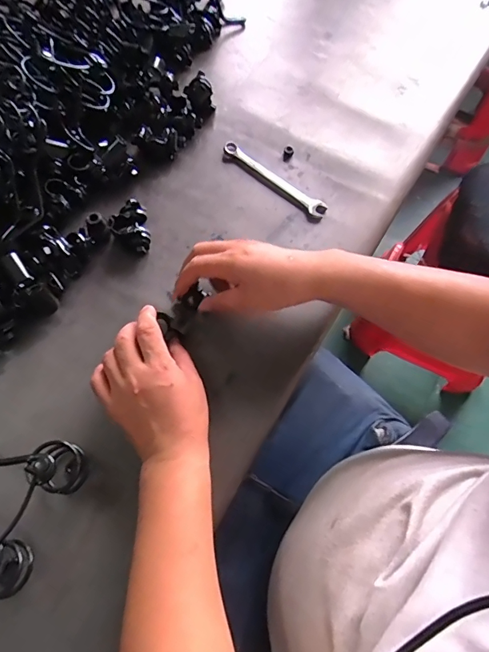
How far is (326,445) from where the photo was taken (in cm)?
53.6

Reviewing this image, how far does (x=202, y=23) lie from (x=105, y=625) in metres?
0.769

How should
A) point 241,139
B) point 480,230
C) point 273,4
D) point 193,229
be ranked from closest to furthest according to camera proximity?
point 193,229 < point 241,139 < point 273,4 < point 480,230

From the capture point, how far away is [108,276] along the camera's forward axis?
0.485m

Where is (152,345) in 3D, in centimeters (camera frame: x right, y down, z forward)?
(-8.7, 1.8, 38.4)

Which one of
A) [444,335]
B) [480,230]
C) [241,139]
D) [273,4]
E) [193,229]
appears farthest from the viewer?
[480,230]

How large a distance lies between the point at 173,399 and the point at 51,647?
9.08 inches

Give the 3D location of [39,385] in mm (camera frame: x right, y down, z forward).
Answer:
(-219, 64, 427)

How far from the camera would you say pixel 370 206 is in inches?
21.48

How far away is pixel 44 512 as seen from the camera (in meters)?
0.380

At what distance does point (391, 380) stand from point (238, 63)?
0.941 m

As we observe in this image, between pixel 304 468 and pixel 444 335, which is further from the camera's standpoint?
pixel 304 468

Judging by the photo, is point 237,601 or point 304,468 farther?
point 304,468

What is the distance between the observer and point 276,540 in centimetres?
48.2

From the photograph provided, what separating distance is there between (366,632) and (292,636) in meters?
0.095

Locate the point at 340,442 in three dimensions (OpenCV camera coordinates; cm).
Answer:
(11.9, 14.7, 54.0)

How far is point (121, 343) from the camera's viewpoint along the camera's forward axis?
39.1cm

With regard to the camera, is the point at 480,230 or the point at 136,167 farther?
the point at 480,230

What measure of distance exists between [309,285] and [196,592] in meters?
0.280

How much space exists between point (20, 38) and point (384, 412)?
2.063 ft

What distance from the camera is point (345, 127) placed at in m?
0.602

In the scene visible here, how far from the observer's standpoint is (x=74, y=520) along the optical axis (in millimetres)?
385

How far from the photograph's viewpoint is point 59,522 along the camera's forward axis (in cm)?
38.1
